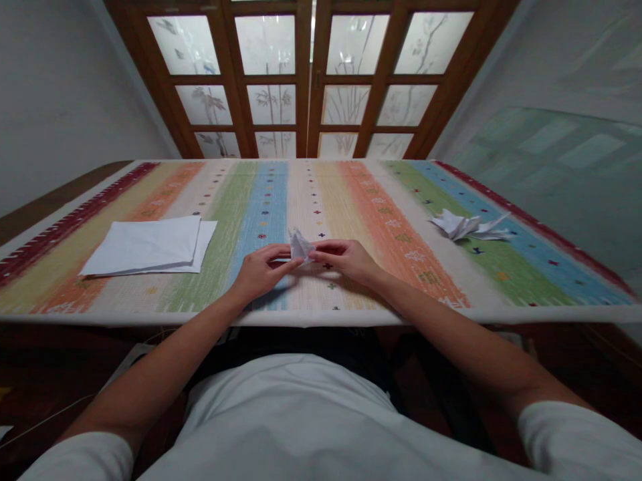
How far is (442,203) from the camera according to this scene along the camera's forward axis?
686 mm

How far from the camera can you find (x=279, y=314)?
352 mm

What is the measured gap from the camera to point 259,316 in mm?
345

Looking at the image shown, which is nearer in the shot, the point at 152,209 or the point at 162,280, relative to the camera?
the point at 162,280

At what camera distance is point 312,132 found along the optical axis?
2.060 metres

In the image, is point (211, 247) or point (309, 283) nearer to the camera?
point (309, 283)

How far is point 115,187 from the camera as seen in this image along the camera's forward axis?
63.6 centimetres

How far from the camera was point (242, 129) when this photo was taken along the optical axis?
6.328ft

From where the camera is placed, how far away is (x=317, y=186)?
0.716 metres

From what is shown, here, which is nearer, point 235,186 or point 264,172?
point 235,186

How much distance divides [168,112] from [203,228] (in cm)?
216.2

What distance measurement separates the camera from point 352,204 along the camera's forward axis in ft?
2.110

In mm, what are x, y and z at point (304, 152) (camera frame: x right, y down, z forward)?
(-187, -1258, 2254)

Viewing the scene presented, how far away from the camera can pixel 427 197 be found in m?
0.708

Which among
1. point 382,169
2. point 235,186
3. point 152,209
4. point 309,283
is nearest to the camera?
point 309,283

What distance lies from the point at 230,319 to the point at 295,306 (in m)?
0.111

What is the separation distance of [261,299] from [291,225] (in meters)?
0.265

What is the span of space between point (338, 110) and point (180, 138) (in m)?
1.537

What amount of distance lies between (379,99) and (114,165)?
6.679 ft

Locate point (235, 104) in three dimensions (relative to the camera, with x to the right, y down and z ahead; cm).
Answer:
(-75.8, -158.5, 175.8)

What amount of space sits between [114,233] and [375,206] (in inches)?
27.22

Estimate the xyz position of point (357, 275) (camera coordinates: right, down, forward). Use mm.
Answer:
(58, 78, 356)

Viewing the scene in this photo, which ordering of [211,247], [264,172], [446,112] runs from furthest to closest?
[446,112]
[264,172]
[211,247]
